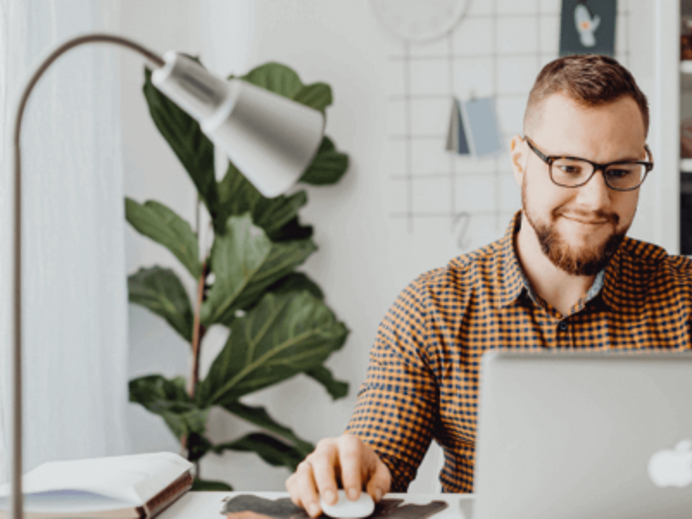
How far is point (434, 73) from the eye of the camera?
2464 mm

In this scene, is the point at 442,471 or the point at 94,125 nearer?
the point at 442,471

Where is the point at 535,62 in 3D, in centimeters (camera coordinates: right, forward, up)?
(60, 245, 63)

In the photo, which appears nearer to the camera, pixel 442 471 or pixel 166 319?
pixel 442 471

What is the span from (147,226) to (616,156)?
4.46 ft

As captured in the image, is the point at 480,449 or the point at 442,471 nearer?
the point at 480,449

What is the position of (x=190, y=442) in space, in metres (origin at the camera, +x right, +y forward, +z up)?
(-0.45, 2.22, -0.53)

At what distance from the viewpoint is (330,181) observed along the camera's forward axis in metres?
2.35

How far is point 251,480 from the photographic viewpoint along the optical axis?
100 inches

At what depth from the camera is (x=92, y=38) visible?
1.99ft

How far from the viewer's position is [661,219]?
230cm

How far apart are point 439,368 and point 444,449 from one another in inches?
6.4

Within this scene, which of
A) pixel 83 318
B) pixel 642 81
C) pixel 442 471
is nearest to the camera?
pixel 442 471

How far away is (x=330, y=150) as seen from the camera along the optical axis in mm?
2350

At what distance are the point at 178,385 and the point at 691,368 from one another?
5.92 feet

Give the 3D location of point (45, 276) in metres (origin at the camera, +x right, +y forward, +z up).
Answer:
(-0.71, 1.84, -0.04)

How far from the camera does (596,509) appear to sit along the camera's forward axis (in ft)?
2.35

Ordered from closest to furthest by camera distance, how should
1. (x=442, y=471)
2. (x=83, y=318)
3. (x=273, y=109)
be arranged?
(x=273, y=109) → (x=442, y=471) → (x=83, y=318)

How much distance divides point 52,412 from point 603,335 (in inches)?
50.7

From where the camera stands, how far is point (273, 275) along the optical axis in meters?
2.17

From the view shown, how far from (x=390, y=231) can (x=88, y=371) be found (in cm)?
102

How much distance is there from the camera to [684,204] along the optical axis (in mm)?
2335

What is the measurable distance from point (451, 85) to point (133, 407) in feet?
4.79
